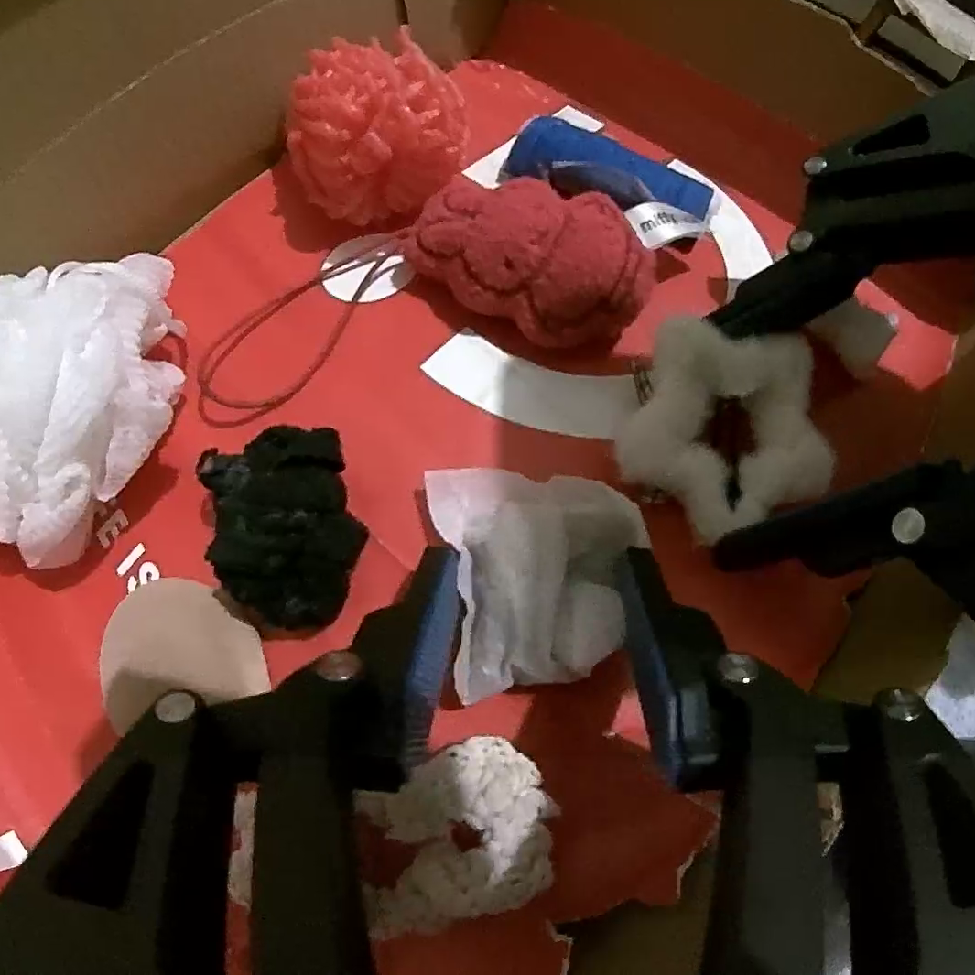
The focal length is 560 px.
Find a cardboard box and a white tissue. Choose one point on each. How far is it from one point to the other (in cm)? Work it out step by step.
Cardboard box: pixel (140, 113), depth ~ 13.2 cm
White tissue: pixel (536, 547), depth ~ 12.0 cm
Difference in the image plane ~ 18.5 cm
Depth difference = 13.2 - 12.0 = 1.2 cm
Distance = sqrt(difference in the image plane**2 + depth difference**2) = sqrt(18.5**2 + 1.2**2) = 18.5 cm
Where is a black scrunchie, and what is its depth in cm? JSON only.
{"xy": [287, 543], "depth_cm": 10.6}
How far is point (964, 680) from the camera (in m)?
0.127
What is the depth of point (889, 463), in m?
0.151
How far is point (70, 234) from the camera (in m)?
0.136
